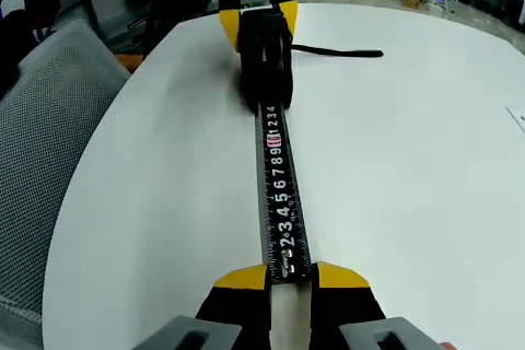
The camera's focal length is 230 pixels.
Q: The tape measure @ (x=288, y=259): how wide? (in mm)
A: 25 millimetres
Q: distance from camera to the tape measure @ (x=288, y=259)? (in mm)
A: 119 millimetres
